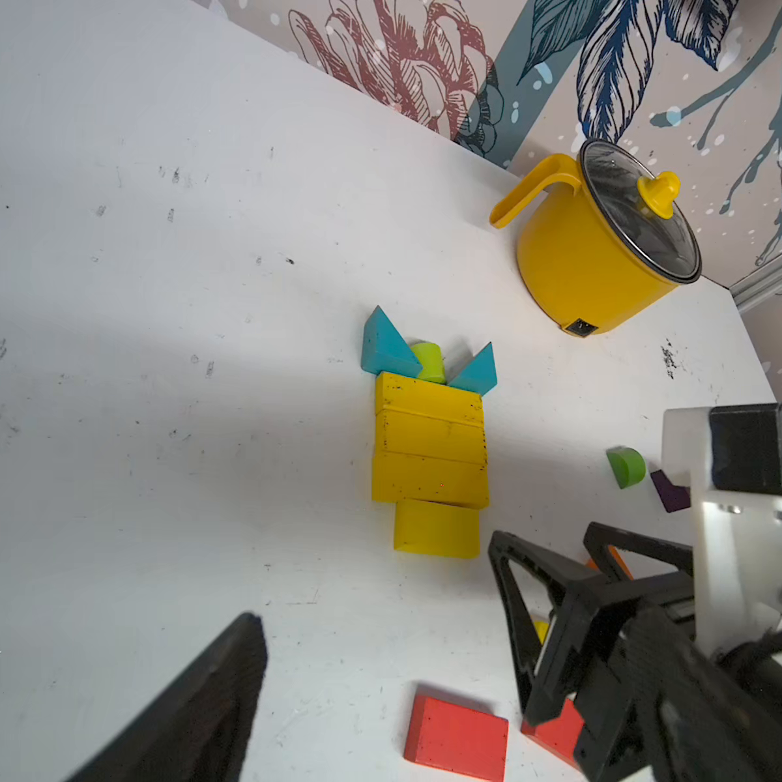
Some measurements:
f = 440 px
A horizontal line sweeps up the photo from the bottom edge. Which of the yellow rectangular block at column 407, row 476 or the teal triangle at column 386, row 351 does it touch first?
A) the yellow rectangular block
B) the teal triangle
A
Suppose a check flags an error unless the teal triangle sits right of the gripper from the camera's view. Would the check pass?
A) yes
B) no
B
